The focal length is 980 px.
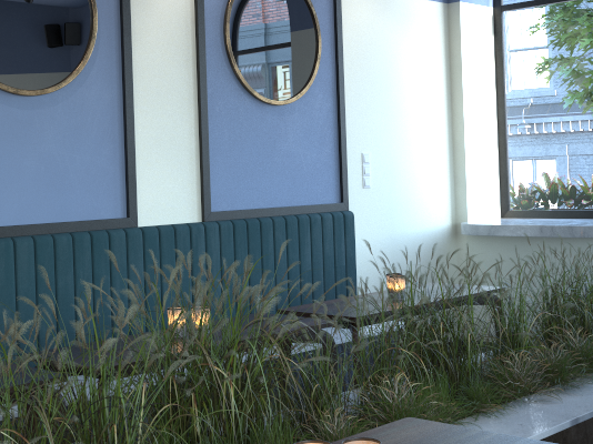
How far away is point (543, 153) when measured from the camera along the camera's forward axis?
7.62 m

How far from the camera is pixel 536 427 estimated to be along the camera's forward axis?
3587 mm

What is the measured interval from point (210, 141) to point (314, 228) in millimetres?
979

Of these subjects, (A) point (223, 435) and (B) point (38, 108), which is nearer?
(A) point (223, 435)

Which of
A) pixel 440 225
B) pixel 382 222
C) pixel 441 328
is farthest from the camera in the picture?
pixel 440 225

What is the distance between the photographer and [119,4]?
5.25m

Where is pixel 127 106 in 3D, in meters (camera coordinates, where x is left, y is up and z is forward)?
(0.91, 0.63, 5.26)

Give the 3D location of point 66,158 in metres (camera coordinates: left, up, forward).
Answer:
(1.18, 0.33, 5.02)

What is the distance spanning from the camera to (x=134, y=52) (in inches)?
210

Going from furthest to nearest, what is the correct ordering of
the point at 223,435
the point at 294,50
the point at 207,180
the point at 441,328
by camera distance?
the point at 294,50 → the point at 207,180 → the point at 441,328 → the point at 223,435

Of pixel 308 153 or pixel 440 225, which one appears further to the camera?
pixel 440 225

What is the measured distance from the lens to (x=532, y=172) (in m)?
7.69

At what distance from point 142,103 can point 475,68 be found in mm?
3215

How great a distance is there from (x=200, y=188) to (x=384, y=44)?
2030mm

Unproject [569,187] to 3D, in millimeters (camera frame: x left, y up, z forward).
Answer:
(-2059, 268, 7488)

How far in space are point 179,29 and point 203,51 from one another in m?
0.20

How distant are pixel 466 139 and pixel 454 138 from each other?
0.31ft

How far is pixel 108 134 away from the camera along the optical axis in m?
5.21

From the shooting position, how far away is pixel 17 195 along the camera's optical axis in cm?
481

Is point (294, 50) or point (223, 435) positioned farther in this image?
point (294, 50)

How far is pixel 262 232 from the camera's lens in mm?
5961

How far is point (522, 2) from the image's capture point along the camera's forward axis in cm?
762

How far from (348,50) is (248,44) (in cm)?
96
